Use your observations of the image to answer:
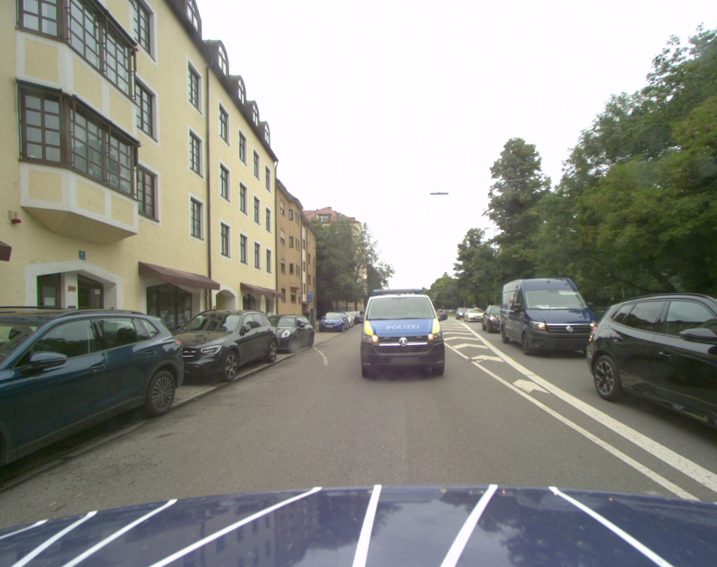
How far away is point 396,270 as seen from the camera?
60987mm

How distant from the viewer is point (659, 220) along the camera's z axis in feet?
39.4

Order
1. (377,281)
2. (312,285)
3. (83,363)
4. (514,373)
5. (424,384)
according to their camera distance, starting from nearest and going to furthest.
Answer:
(83,363) < (424,384) < (514,373) < (312,285) < (377,281)

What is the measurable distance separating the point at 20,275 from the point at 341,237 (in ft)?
156

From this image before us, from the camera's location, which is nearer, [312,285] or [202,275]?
[202,275]

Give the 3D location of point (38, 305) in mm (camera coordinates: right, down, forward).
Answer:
(-8500, 637, 9645)

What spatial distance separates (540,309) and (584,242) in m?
10.3

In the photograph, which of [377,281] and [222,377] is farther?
[377,281]

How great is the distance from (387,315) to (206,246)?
1278cm

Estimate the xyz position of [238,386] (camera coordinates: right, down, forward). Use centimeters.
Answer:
(-278, 241, 798)

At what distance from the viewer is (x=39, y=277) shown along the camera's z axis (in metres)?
9.30

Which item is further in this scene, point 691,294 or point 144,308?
point 691,294

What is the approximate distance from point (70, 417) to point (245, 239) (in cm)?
2119

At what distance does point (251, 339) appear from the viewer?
913cm

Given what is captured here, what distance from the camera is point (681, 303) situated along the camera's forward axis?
795 inches

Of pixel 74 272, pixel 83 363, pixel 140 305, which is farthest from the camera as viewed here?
pixel 140 305

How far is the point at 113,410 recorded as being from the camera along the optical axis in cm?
436

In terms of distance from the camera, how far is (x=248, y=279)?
2379cm

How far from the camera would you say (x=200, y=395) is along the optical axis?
7177mm

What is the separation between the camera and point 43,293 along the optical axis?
10017 millimetres

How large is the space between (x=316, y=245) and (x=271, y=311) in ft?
75.8

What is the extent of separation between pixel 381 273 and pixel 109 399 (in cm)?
5644

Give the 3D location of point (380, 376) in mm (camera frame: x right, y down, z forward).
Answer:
(568, 2326, 8353)
